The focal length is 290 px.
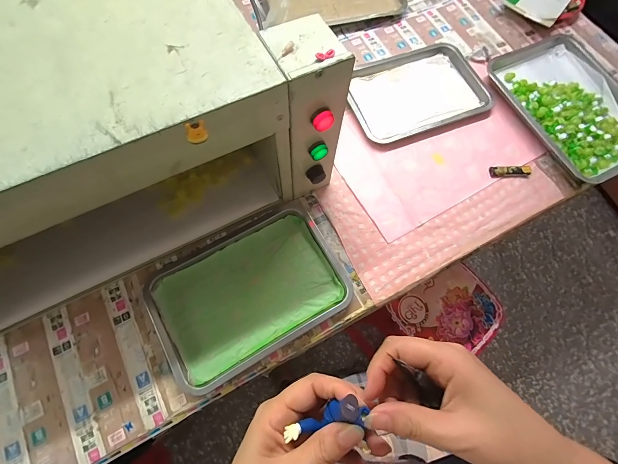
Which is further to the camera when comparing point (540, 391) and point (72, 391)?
point (540, 391)

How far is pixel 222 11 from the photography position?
33.4 centimetres

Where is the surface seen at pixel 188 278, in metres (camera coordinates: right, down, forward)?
(-0.207, 0.080, 0.497)

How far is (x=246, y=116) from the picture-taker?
55.0 cm

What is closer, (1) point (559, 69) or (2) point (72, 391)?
(2) point (72, 391)

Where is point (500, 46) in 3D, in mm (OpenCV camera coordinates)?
(470, -453, 714)

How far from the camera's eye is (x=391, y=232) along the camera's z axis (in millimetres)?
548

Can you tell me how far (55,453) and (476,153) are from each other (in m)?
0.885

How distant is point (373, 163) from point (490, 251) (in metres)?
0.953

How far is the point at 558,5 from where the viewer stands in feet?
2.426

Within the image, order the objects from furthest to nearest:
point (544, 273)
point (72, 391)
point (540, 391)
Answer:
point (544, 273) > point (540, 391) > point (72, 391)

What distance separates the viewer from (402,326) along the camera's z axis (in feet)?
2.440

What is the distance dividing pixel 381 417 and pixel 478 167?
0.583m

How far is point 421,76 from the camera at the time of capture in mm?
685

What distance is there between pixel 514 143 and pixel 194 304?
2.359 ft

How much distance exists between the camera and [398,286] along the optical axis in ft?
1.701

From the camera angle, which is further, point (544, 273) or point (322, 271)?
point (544, 273)

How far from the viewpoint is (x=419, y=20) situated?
0.744 metres

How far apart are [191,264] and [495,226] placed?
0.574 metres

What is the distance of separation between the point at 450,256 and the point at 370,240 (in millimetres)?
150

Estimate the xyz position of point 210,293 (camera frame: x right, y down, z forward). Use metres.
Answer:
(-0.167, 0.105, 0.495)

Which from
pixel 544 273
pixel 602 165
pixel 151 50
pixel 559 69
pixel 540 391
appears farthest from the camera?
pixel 544 273

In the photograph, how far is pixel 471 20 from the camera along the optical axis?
2.437 ft
